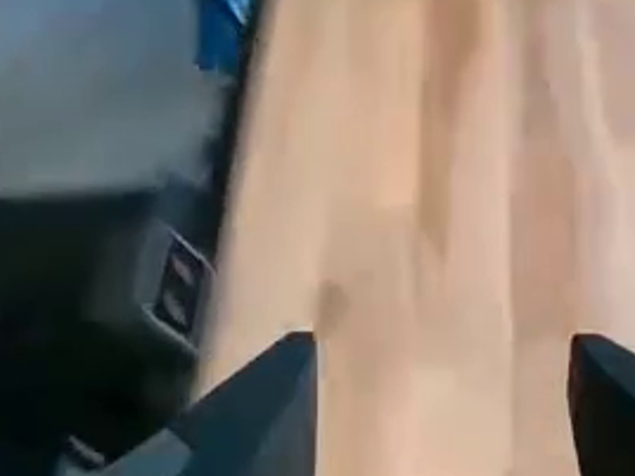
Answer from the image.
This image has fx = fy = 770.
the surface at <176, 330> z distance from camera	33 cm
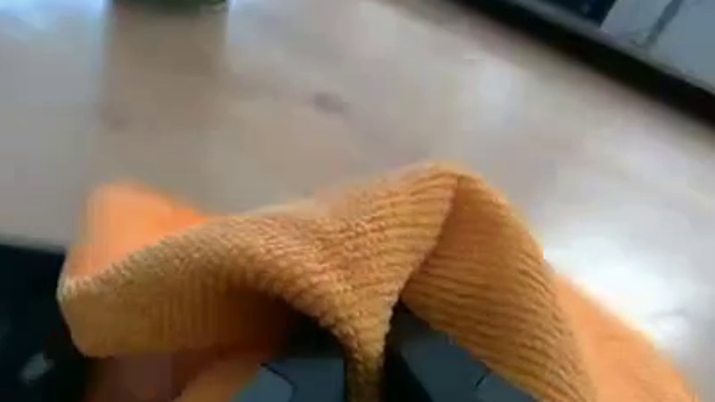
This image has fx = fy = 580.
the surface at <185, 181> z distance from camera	25 cm
